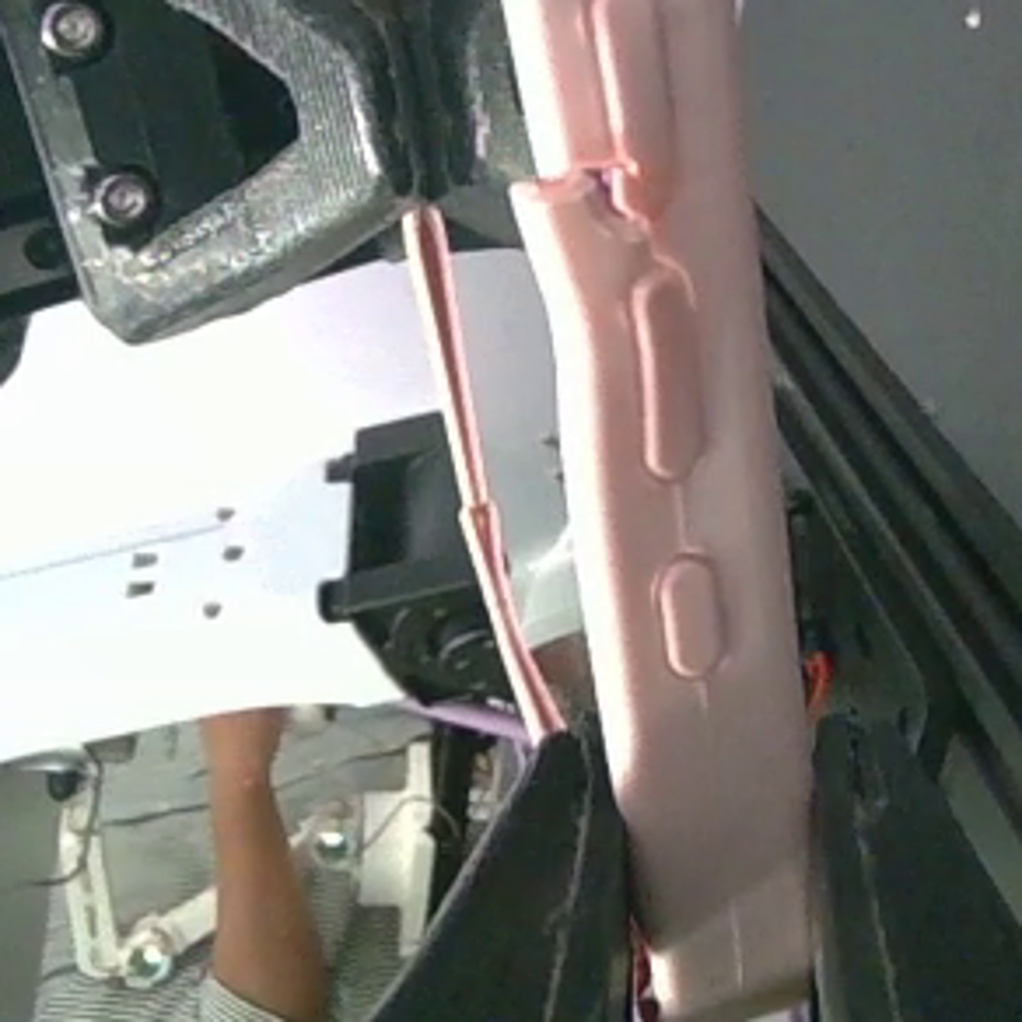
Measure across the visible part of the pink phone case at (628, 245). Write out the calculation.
Actual size ≈ 1.2 cm
Edge pixels: (534, 258), (753, 230)
Size in pixels = √((753 - 534)² + (258 - 230)²) = 221 px
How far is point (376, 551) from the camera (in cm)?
39.4
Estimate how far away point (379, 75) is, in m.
0.122
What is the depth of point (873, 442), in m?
0.440
